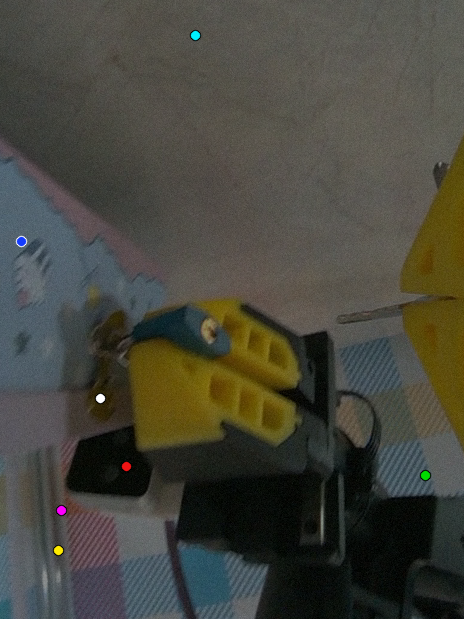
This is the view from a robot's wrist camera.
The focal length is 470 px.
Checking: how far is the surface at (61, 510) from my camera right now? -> Around 82.6 cm.
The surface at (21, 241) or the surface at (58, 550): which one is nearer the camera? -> The surface at (21, 241).
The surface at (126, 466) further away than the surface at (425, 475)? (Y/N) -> N.
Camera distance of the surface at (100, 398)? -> Around 16.2 cm.
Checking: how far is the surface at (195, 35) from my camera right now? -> Around 15.6 cm.
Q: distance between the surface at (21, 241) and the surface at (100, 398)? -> Around 6.4 cm.
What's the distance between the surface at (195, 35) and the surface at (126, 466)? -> Around 18.1 cm.
